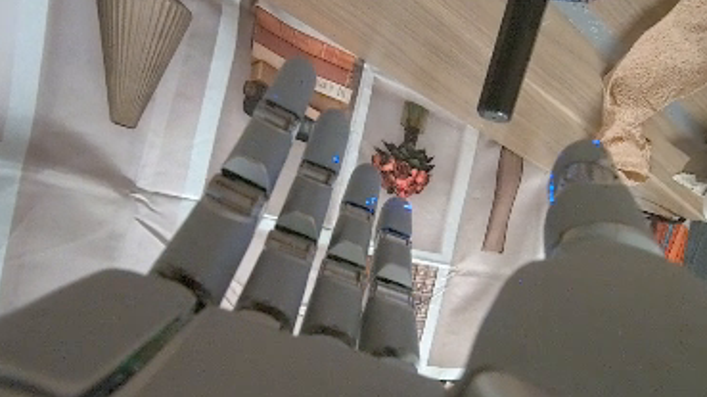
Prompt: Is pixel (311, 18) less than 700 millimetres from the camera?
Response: yes

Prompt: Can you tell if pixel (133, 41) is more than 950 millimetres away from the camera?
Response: no

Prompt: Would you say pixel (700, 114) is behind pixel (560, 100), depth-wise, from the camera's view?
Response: no

